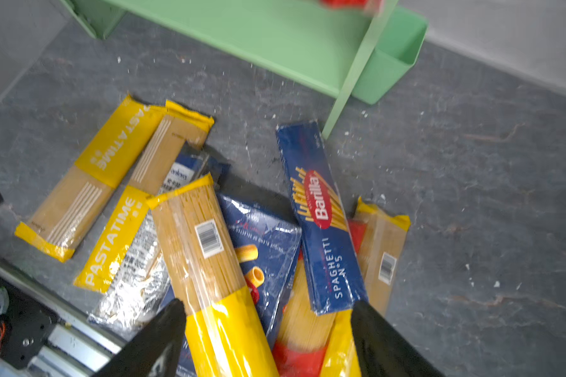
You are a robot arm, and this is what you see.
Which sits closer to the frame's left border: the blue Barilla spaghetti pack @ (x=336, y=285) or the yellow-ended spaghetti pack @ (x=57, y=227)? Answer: the yellow-ended spaghetti pack
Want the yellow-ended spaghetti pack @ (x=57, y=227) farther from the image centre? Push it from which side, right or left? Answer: right
